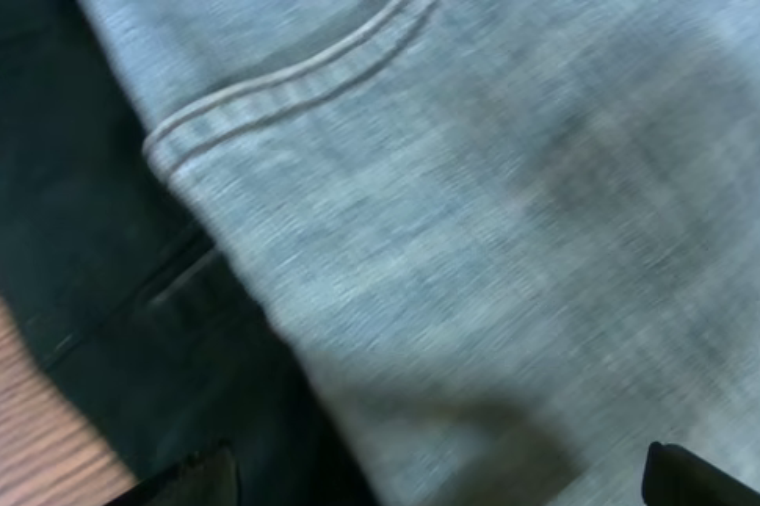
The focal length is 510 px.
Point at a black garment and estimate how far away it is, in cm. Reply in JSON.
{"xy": [152, 343], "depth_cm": 11.9}
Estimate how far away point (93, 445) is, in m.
0.126
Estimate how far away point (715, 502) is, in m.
0.072
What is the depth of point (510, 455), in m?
0.120
